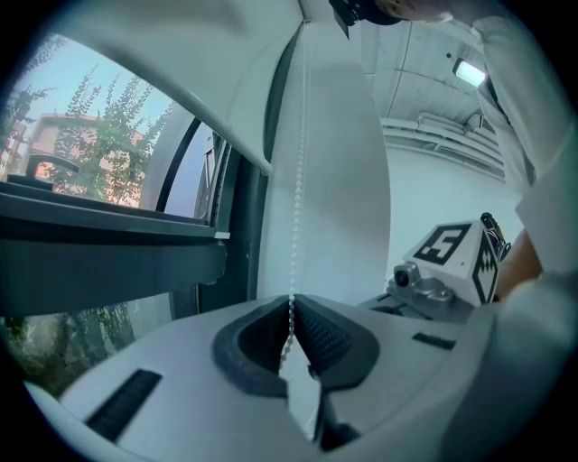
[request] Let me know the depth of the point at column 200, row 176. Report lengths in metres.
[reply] 0.268m
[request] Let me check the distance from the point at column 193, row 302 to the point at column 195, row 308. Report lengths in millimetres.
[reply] 14mm
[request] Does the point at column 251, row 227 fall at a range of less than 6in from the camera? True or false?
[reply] false
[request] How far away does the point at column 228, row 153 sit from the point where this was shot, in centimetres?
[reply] 20.2cm
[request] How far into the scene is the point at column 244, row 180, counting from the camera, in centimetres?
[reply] 24.1cm
